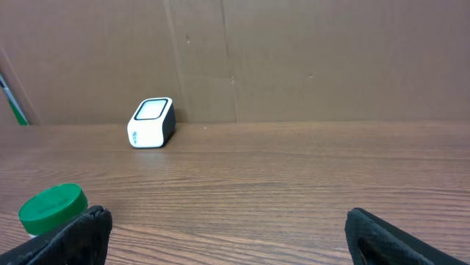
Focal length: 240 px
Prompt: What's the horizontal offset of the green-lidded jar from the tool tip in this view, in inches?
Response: 8.2 inches to the left

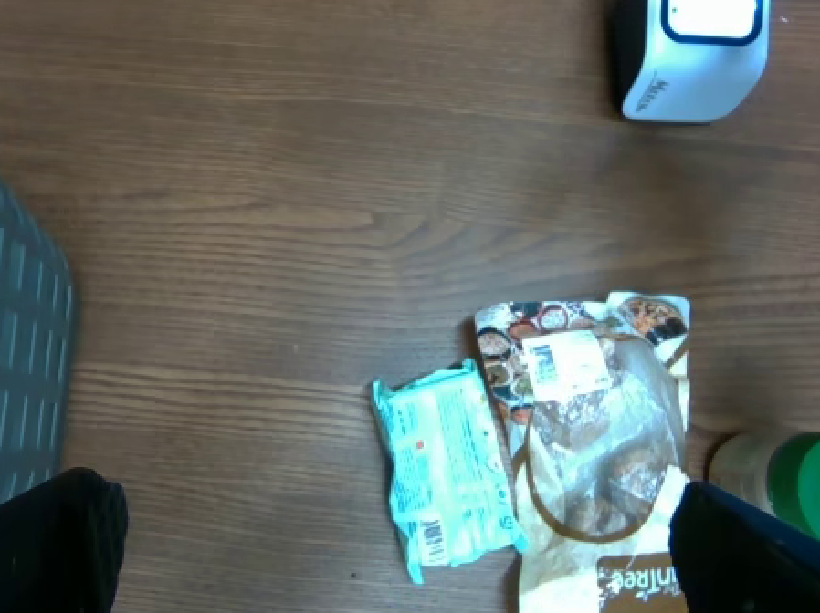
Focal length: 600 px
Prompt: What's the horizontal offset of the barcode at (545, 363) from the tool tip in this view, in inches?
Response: 3.8 inches to the right

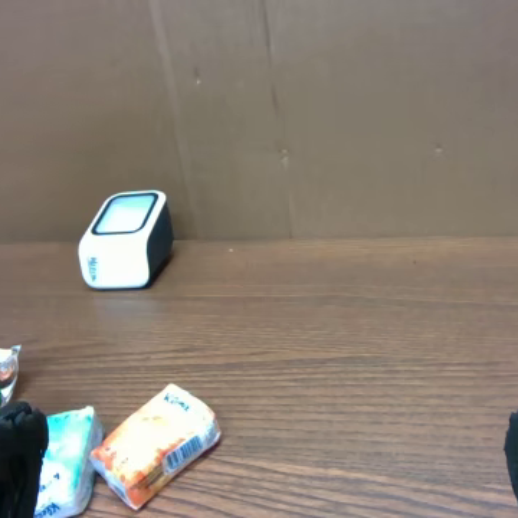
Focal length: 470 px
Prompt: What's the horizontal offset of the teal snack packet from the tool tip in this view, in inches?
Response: 5.7 inches to the left

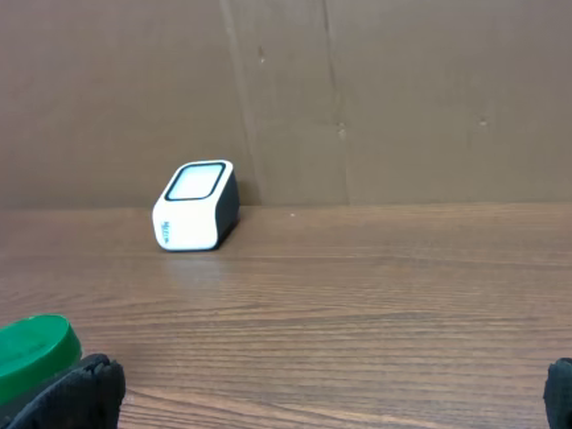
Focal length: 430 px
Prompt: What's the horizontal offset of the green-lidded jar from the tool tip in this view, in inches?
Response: 8.2 inches to the left

